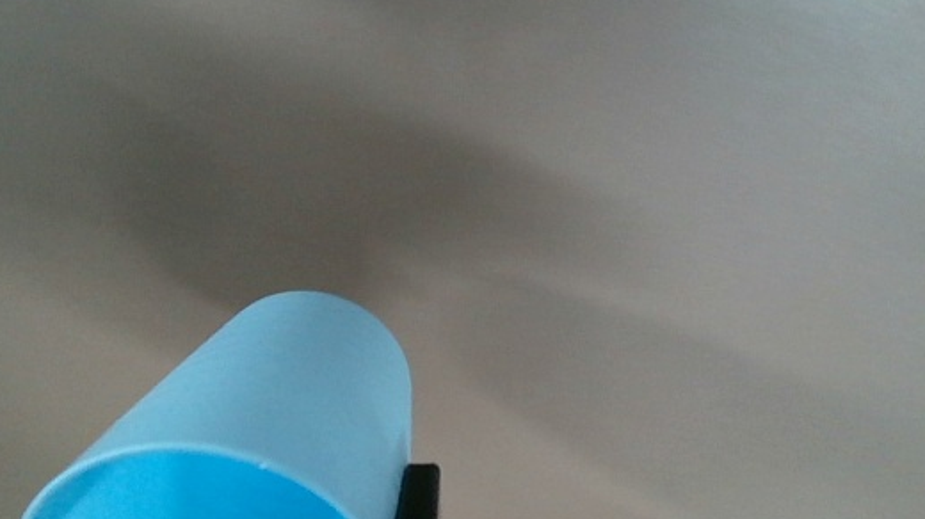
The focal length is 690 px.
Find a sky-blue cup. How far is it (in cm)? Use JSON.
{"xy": [271, 443], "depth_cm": 12.4}
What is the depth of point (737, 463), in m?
0.26
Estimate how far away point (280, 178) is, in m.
0.25
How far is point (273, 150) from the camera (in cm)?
24.5
